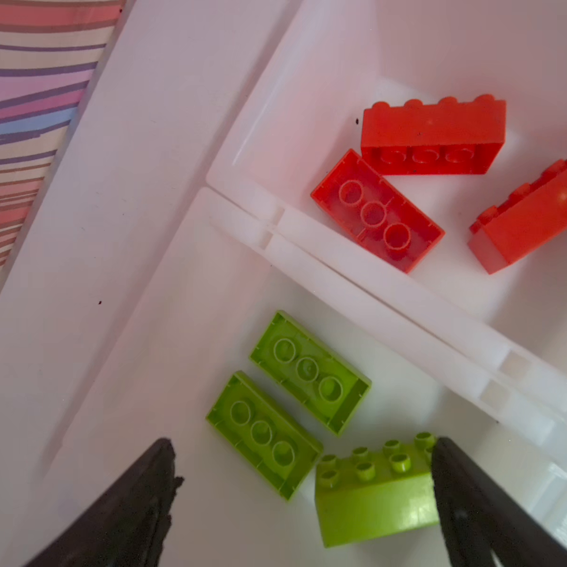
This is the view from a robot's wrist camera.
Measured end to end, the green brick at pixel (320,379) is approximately 6.3 centimetres.
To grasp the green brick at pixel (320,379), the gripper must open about 3.2 centimetres.
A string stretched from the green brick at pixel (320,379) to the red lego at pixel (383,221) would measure 8.6 centimetres.
